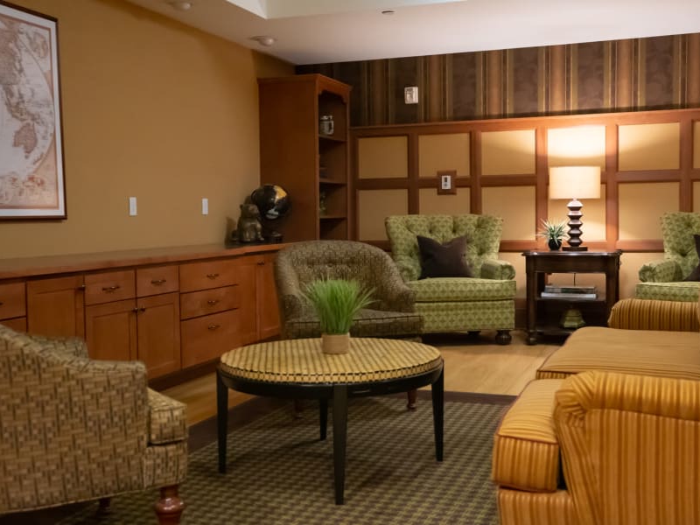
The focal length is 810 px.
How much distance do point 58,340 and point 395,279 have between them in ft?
6.62

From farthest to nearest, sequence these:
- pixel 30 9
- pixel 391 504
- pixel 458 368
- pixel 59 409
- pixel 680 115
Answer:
pixel 680 115 > pixel 458 368 > pixel 30 9 > pixel 391 504 > pixel 59 409

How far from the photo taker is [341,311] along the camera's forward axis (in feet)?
9.83

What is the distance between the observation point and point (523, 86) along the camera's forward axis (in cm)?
642

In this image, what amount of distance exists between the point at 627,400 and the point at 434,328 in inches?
150

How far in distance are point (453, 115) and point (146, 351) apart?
354 centimetres

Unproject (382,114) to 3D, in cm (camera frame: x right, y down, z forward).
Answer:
(28, -126, 687)

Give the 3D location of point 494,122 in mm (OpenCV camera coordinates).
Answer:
(1145, -1110, 6397)

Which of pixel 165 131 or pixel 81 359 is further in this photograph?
pixel 165 131

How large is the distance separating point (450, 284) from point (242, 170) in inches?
69.3

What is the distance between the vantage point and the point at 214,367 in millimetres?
5056

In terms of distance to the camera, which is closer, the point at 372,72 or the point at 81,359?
the point at 81,359

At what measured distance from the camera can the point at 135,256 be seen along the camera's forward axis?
13.6ft

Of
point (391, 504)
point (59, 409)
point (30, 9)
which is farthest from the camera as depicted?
point (30, 9)

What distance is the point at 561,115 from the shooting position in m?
6.30

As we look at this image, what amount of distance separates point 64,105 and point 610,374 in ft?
10.9

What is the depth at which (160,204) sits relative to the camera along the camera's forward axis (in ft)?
16.7

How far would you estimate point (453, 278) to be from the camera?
5.82 meters

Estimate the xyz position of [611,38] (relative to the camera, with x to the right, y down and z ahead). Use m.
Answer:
(1.90, -1.63, 5.88)

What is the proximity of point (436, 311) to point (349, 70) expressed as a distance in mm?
2452

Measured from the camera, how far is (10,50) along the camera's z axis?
152 inches

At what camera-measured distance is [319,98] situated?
6.69 metres

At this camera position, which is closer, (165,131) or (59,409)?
(59,409)
